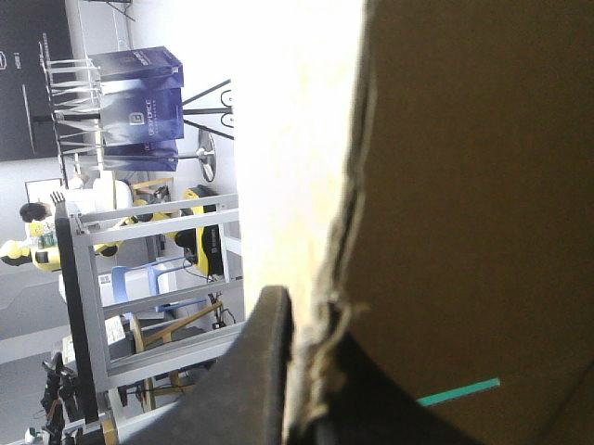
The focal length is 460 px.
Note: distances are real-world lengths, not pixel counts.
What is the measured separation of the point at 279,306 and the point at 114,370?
89.70 inches

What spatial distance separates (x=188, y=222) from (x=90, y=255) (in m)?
0.458

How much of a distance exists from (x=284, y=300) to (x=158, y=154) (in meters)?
2.921

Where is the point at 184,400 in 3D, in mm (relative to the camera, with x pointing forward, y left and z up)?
(69, 16, -30)

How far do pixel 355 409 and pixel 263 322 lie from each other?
0.107ft

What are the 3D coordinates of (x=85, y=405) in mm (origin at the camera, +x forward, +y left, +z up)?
(1927, 863, -857)

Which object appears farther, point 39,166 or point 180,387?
point 39,166

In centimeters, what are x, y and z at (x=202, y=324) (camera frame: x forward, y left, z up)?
(436.9, 86.2, -118.1)

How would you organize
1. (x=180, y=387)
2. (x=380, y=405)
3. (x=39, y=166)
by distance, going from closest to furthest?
(x=380, y=405)
(x=180, y=387)
(x=39, y=166)

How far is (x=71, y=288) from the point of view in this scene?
6.121 feet

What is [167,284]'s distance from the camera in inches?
199.87

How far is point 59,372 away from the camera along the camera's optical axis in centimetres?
257.2

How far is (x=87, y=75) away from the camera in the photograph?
247.4 centimetres

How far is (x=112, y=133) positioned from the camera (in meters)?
2.593

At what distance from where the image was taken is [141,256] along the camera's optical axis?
17.787ft

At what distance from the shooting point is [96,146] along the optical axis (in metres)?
2.629

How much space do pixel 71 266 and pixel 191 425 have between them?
201.2cm

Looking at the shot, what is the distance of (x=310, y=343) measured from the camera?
88 millimetres

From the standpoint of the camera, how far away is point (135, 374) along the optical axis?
2.057 m

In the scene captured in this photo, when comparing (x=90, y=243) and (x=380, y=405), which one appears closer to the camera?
(x=380, y=405)

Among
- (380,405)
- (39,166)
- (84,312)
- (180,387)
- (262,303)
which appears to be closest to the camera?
(380,405)

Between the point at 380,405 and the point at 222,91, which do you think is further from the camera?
the point at 222,91
